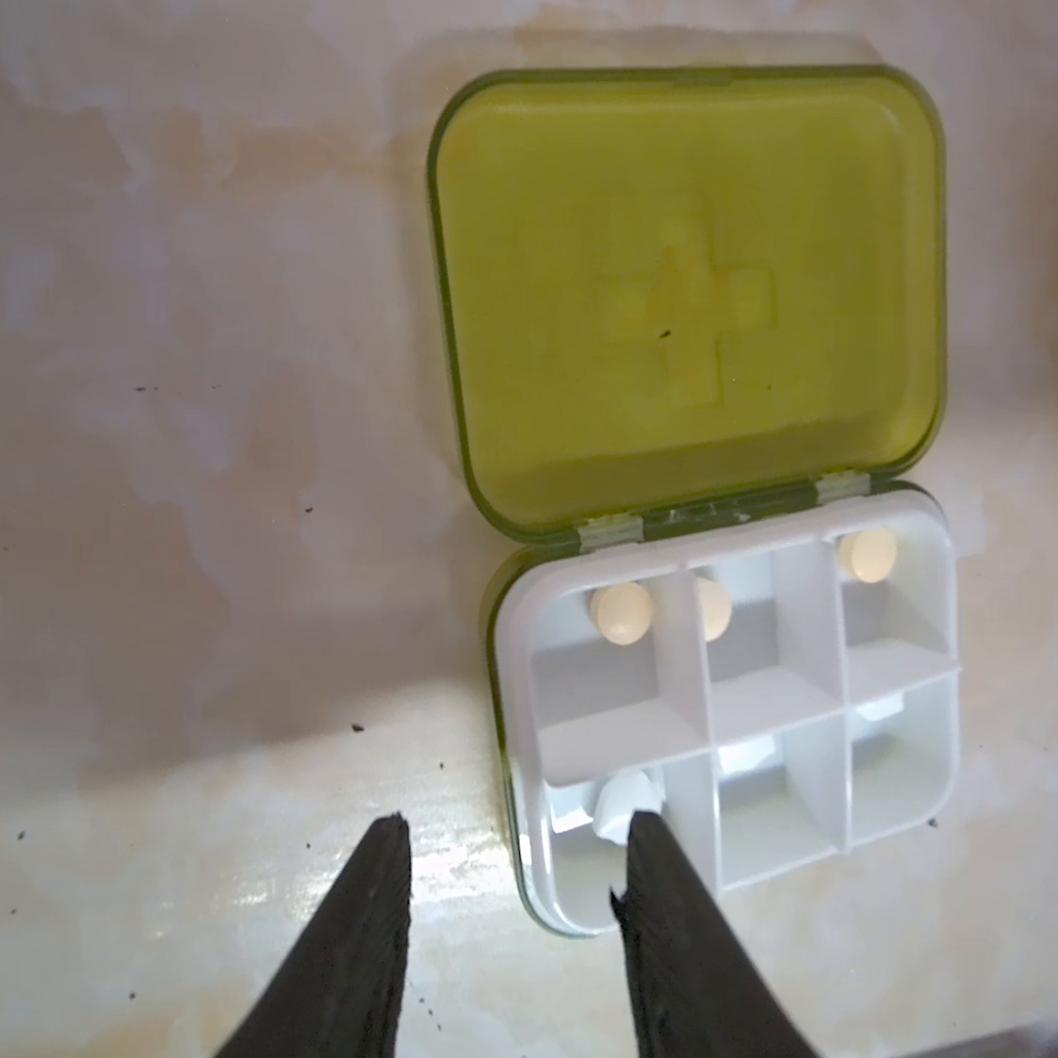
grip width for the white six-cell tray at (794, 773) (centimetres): 6.5
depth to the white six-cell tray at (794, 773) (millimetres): 131
